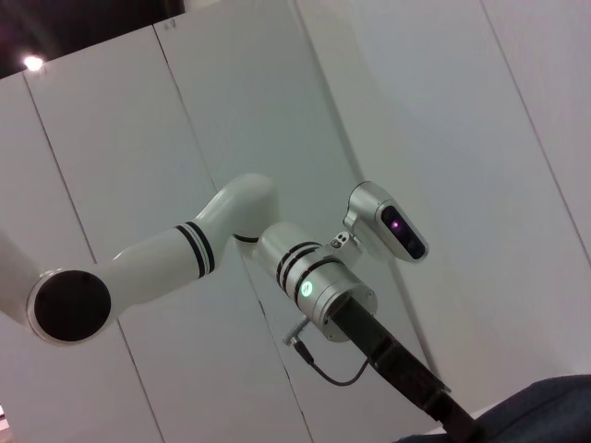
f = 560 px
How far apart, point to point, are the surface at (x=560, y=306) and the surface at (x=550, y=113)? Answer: about 30.7 centimetres
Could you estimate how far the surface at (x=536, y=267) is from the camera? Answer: about 86.6 centimetres
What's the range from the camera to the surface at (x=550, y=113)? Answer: about 70.1 centimetres
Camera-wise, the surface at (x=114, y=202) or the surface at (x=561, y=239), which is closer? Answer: the surface at (x=561, y=239)
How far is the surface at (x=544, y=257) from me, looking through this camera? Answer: about 83.6 centimetres
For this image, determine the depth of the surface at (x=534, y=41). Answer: about 68.2 centimetres
